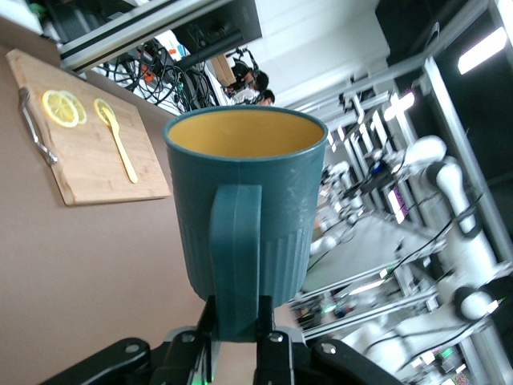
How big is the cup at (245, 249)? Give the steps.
Real span ≈ 12.5 cm
Edges: (245, 106), (245, 341)
Apparent span = 341 - 106 = 235 px
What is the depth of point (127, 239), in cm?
54.7
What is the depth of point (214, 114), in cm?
17.4
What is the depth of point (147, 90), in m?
0.92
